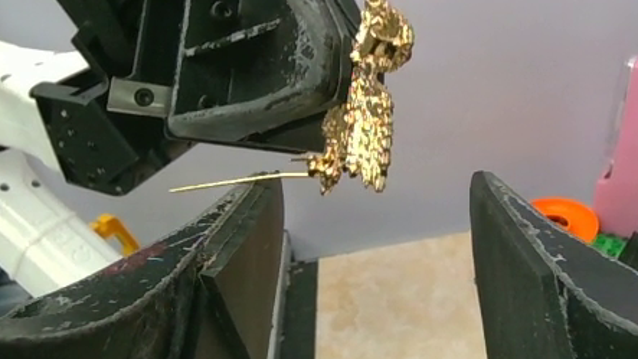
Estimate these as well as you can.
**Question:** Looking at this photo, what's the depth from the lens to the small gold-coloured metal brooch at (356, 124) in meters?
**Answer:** 0.123 m.

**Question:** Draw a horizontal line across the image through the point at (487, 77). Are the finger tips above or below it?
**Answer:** Below.

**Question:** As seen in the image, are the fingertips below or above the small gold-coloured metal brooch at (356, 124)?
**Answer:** Below.

